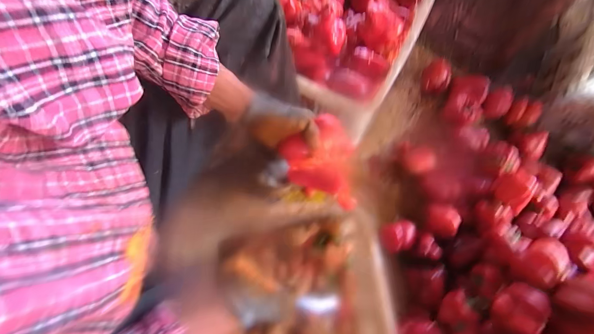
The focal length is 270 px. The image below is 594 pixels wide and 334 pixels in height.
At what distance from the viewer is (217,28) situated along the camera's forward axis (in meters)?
0.330

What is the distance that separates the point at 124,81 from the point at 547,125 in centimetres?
110.9

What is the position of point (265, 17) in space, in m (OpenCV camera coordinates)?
(-0.044, -0.208, 0.374)

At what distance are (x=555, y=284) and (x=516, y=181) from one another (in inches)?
8.61

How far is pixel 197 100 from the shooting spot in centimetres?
32.2

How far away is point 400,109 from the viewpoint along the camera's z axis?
855 mm

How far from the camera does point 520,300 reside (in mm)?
526

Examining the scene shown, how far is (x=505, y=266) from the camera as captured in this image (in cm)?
57.2

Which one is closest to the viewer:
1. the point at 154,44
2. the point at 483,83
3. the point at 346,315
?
the point at 154,44

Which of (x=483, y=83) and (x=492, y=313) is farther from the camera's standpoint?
(x=483, y=83)

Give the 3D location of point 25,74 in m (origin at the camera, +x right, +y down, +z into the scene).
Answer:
(-0.161, -0.055, 0.160)

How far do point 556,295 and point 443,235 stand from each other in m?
0.211

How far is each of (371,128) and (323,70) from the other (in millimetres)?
312

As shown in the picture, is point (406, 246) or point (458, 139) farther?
point (458, 139)

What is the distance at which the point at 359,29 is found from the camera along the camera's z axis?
0.625 metres

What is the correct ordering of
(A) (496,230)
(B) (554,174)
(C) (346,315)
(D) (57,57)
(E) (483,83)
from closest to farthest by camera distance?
1. (D) (57,57)
2. (C) (346,315)
3. (A) (496,230)
4. (B) (554,174)
5. (E) (483,83)

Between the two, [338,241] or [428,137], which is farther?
[428,137]

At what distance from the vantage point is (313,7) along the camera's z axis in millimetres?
607

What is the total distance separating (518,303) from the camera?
1.729 ft

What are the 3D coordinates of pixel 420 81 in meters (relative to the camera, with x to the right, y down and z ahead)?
(0.387, -0.268, 0.846)

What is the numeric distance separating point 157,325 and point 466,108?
88.8 centimetres

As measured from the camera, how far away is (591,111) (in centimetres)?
74.2

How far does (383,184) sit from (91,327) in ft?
2.338
